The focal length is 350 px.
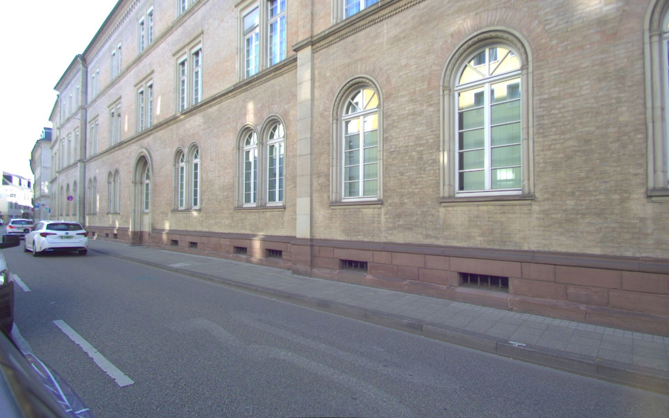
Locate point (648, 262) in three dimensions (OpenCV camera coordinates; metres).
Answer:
(4.13, 0.69, 4.50)

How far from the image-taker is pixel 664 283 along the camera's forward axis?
432 centimetres

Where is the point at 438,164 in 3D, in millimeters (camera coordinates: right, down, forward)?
(2040, -784, 6521)

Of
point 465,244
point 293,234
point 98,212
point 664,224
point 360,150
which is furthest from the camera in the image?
point 98,212

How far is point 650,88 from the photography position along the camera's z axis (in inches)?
176

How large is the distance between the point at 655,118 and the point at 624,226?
4.56 feet

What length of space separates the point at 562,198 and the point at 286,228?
22.4ft

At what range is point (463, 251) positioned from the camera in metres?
6.16

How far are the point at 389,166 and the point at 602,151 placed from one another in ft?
11.5

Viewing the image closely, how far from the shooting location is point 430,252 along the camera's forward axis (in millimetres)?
6476

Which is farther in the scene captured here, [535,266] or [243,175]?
[243,175]

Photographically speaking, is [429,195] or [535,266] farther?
[429,195]

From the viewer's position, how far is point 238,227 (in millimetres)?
11827

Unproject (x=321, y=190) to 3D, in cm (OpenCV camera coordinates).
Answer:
(-20, -41, 865)

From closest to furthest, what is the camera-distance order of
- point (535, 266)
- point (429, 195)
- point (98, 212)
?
point (535, 266) → point (429, 195) → point (98, 212)

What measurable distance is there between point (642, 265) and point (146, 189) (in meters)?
21.1

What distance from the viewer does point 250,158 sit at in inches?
460

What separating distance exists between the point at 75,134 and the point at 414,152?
32.7 meters

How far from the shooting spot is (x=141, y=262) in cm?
1234

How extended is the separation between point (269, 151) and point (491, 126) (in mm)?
6982

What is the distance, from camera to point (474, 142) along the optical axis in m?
6.77

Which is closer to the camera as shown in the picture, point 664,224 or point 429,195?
point 664,224

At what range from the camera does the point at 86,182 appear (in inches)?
1078
